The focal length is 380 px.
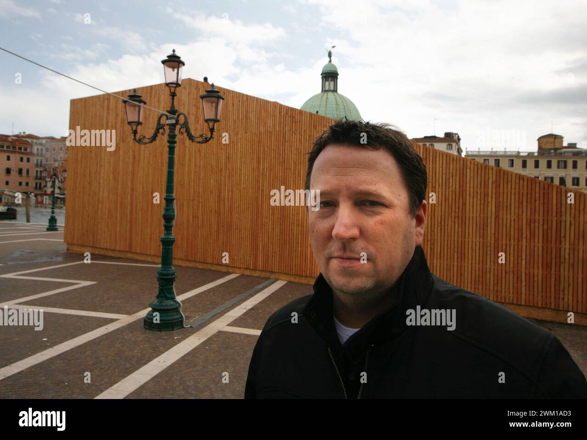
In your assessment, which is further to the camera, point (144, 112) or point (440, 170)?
point (144, 112)

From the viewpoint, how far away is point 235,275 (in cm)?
1355

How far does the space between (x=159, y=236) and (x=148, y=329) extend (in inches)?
329

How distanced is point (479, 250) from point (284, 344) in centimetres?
965

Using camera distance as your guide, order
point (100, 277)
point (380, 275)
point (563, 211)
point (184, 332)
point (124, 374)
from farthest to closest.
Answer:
point (100, 277)
point (563, 211)
point (184, 332)
point (124, 374)
point (380, 275)

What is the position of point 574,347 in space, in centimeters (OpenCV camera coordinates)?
(553, 252, 753)

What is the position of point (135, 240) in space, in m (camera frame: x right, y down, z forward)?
(-6.66, 0.84, 16.18)

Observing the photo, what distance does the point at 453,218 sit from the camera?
33.8 ft

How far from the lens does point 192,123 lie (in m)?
15.1

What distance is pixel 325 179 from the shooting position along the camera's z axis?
1493mm

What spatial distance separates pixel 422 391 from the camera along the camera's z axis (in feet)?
4.36

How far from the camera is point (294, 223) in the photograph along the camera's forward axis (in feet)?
41.5

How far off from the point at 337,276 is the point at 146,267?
48.1 ft

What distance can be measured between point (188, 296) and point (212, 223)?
168 inches

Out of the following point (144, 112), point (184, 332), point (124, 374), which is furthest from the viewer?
point (144, 112)

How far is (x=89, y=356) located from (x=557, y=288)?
10.2 m

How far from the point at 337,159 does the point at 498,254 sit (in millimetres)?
9764

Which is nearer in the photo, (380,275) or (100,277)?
(380,275)

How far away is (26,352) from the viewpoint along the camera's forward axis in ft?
20.7

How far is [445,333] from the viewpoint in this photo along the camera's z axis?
140 centimetres

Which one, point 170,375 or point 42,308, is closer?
point 170,375

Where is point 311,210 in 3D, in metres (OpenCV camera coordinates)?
(0.07, -0.04, 1.57)

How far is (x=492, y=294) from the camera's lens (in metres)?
9.90
